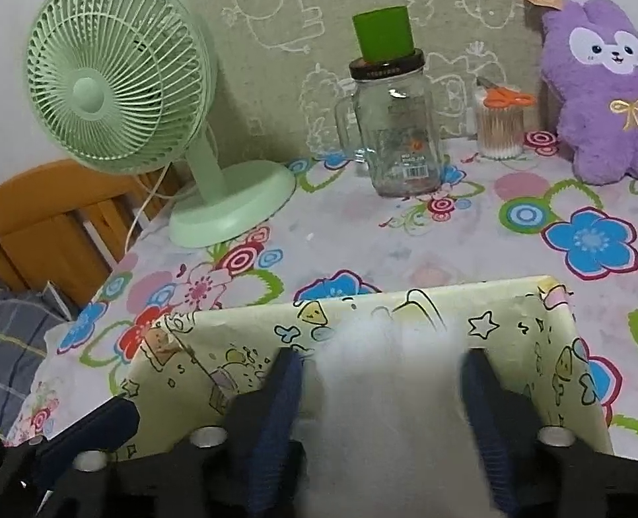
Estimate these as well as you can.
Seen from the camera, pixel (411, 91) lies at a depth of 34.3 cm.
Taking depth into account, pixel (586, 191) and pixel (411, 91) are 19.6 cm apart.
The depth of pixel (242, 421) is 8.7 cm.
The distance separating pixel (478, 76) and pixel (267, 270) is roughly 34.0 cm.
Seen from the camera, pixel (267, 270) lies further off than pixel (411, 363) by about 20.6 cm.
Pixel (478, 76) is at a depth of 43.6 cm.
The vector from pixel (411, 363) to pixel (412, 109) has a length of 26.2 cm.
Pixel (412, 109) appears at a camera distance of 35.2 cm.
